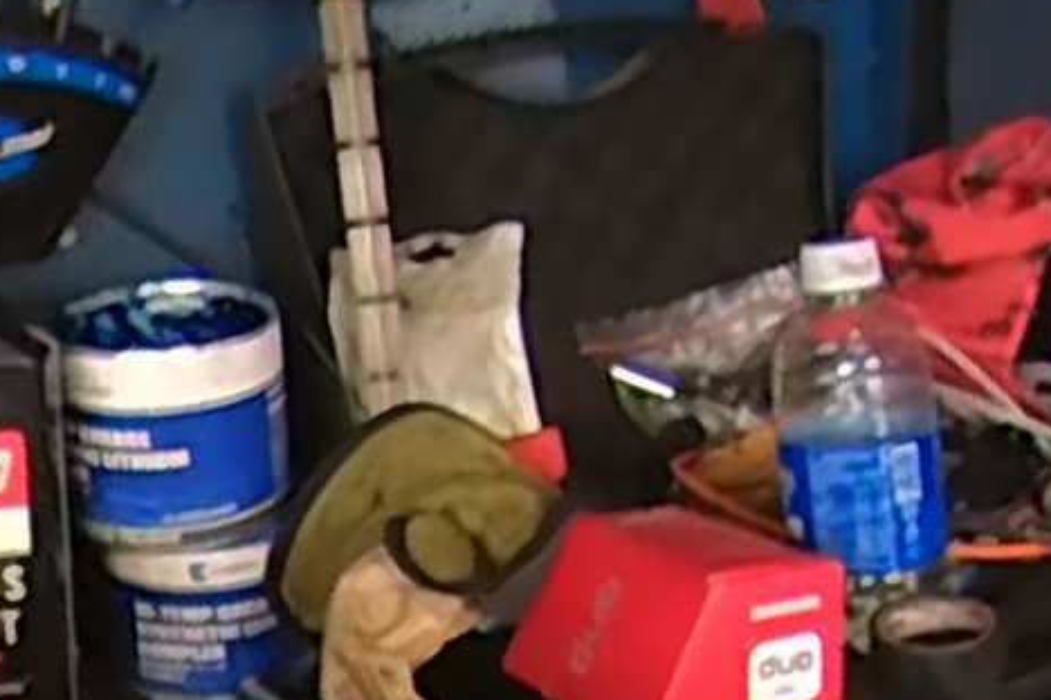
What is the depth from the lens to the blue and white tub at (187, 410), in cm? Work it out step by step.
Edge pixels: (171, 277), (171, 538)
Actual size across the line of sight ≈ 11.6 cm
Size in pixels = 538 - 277 = 261 px
Focal length ≈ 1660 px
Depth = focal length · actual size / size in pixels = 1660 · 11.6 / 261 = 73.8 cm
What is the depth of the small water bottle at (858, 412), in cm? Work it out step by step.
Edge pixels: (832, 240), (873, 586)
Actual size across the line of sight ≈ 13.9 cm
Size in pixels = √((873 - 832)² + (586 - 240)²) = 348 px
Depth = focal length · actual size / size in pixels = 1660 · 13.9 / 348 = 66.3 cm
